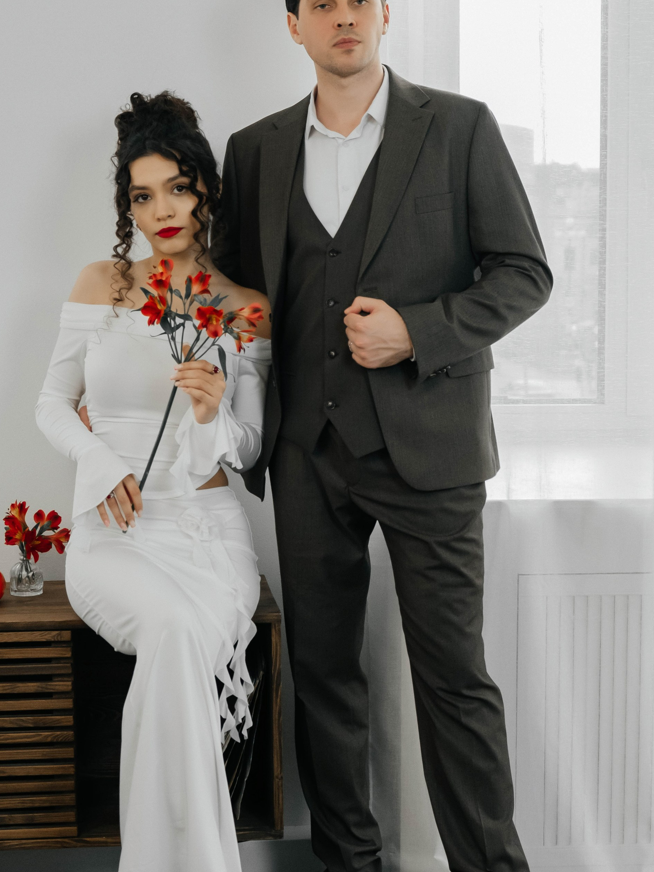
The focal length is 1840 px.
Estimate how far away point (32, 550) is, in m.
3.582
